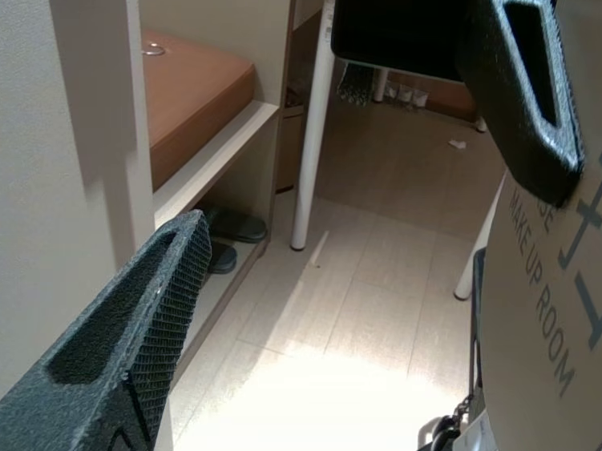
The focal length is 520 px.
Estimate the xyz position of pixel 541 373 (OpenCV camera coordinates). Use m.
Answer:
(0.045, 0.028, 0.092)

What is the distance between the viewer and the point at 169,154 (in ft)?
2.938

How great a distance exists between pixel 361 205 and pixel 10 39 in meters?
1.299

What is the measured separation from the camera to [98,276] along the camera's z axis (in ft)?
1.530

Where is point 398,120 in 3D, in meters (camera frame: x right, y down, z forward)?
(0.374, -0.398, 1.966)

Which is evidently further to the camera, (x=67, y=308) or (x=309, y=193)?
(x=309, y=193)

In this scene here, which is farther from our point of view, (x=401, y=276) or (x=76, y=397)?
(x=401, y=276)

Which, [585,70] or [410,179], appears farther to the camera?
[410,179]

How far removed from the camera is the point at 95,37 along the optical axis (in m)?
0.364

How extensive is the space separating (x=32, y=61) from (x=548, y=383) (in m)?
0.330

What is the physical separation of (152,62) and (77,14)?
29.76 inches

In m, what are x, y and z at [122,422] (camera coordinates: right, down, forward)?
(-0.026, 0.029, 0.079)

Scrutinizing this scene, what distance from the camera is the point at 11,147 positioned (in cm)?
33.2

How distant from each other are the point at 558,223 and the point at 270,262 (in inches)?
49.40

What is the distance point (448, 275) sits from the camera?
140.1 cm

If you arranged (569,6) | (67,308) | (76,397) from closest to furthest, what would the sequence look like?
(76,397) < (569,6) < (67,308)

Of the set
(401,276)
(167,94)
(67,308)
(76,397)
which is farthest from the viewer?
(401,276)

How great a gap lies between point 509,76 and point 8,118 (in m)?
0.305

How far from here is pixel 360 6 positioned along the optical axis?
153 millimetres

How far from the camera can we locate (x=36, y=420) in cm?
7.2

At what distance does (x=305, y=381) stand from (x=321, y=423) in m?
0.097

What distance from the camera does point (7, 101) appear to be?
0.317 m

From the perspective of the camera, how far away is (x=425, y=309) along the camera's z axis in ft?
4.253
